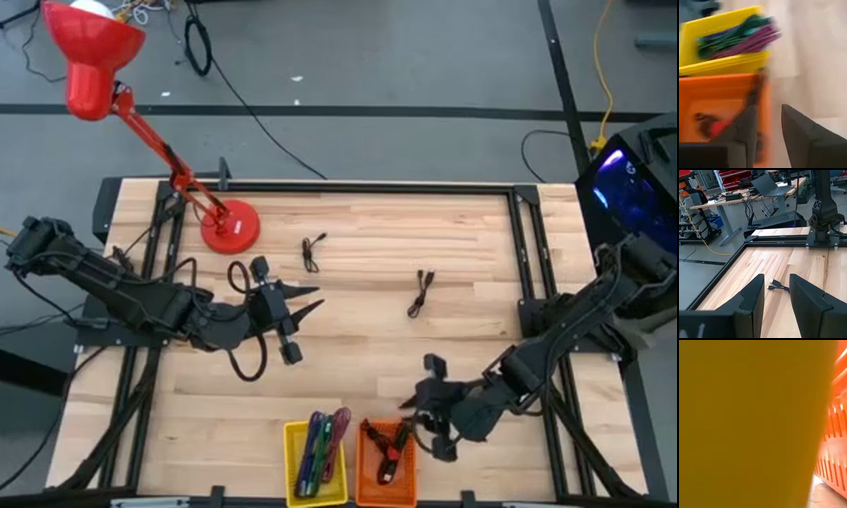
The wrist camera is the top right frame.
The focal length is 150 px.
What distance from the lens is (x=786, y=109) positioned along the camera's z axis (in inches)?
3.76

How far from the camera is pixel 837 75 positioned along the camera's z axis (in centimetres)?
26.1

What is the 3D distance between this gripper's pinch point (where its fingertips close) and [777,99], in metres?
0.148

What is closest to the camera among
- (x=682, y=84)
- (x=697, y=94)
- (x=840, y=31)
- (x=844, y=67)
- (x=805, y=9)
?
(x=682, y=84)

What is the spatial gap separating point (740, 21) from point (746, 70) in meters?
0.097

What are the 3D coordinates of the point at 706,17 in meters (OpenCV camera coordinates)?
(-0.103, -0.121, 0.270)

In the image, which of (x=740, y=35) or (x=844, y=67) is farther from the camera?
(x=844, y=67)

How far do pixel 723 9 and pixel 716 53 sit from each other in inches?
8.42

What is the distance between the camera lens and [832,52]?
0.285m

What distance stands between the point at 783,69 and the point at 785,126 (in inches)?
7.76

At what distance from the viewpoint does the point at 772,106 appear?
251mm

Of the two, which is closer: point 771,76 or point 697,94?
point 697,94

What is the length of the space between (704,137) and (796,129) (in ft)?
0.602

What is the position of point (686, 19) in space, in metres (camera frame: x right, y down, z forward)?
(-0.977, -0.822, 1.863)

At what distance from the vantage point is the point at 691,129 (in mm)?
233

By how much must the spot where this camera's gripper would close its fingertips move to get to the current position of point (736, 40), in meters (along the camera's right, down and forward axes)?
(-0.047, -0.086, 0.121)

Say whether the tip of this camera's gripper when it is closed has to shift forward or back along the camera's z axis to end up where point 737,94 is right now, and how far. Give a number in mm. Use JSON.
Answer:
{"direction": "forward", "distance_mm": 126}

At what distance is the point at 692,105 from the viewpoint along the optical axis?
25.1 cm

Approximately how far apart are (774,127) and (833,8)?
0.293 metres

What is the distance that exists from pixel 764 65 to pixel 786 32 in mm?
117

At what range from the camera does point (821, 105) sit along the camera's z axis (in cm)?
24.0

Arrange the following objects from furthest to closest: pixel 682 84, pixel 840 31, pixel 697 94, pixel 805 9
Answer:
pixel 805 9, pixel 840 31, pixel 697 94, pixel 682 84

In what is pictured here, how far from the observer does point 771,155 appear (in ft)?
0.706

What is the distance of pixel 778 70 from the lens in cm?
28.3

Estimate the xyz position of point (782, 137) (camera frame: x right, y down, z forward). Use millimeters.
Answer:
(28, 80, 225)

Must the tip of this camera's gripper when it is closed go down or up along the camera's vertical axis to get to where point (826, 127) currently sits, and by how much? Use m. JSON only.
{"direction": "down", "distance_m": 0.044}

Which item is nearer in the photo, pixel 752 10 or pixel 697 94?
pixel 697 94
